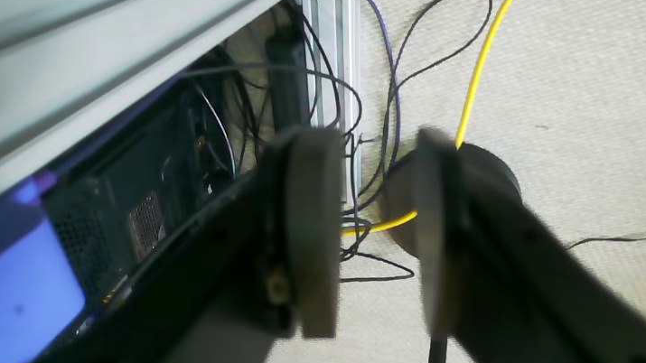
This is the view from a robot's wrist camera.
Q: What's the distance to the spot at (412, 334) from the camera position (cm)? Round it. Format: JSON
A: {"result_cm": 102}
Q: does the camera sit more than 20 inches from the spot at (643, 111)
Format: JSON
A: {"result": true}
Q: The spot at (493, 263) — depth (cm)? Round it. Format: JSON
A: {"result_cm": 8}
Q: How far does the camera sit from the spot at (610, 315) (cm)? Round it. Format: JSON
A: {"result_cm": 6}
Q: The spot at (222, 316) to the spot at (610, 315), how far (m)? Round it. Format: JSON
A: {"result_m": 0.05}
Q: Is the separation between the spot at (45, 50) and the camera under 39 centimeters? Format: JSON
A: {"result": true}
